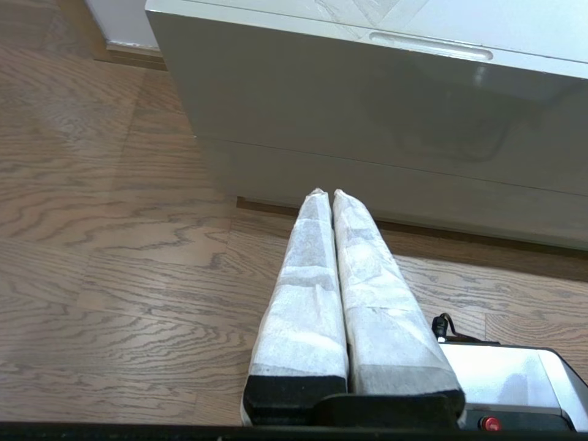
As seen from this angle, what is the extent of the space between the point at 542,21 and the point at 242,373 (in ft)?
2.636

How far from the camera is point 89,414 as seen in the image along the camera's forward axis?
0.820m

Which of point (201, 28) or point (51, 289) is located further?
point (51, 289)

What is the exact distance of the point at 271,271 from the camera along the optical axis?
938 mm

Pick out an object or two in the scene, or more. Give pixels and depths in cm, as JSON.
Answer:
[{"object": "recessed grip", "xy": [430, 46], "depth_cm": 39.0}]

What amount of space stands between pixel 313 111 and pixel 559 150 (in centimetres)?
32.3

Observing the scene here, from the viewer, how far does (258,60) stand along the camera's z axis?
1.415 ft

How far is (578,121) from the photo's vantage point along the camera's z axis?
44.8 cm

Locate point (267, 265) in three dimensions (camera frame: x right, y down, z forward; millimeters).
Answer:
(-61, 106, 942)

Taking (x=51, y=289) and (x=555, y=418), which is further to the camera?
(x=51, y=289)

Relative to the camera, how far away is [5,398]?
863mm

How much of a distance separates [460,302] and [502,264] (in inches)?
5.76

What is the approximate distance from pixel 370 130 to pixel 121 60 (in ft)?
2.804

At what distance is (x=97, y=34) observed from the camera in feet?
3.379

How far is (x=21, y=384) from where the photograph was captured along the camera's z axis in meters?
0.870

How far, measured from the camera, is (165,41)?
427 mm

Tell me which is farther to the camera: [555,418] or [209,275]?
[209,275]

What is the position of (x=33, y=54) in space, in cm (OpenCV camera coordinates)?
(-71.9, -45.7, 110.1)
